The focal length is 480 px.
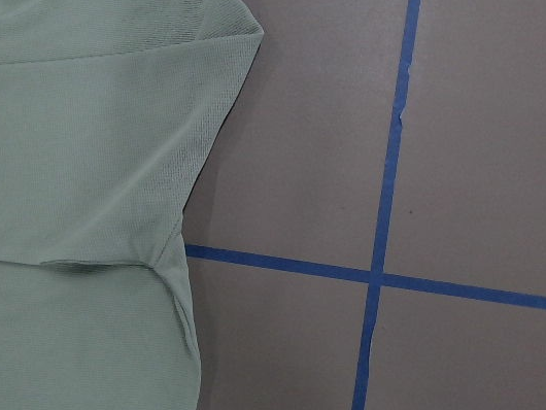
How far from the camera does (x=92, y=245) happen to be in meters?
0.380

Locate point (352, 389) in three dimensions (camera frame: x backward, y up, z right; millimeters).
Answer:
(-376, -146, 63)

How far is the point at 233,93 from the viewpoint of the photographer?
392mm

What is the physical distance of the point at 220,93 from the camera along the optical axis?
0.393 m

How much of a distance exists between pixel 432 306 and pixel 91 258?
275 mm

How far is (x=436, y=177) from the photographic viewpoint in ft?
1.276

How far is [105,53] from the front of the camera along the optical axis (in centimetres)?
39.9

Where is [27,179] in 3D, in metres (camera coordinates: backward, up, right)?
(-0.390, 0.021, -0.202)

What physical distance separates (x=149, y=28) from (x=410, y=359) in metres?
0.345

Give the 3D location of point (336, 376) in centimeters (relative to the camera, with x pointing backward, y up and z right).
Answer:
(-37.7, -13.5, 5.0)

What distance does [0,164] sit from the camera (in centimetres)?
39.1

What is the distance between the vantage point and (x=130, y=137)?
39.2cm

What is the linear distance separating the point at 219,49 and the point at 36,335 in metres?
0.274

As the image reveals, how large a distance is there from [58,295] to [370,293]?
0.822 ft

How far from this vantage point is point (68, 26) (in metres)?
0.401

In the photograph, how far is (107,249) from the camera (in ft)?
1.243

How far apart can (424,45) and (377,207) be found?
0.465 feet

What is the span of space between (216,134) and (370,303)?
0.185 metres
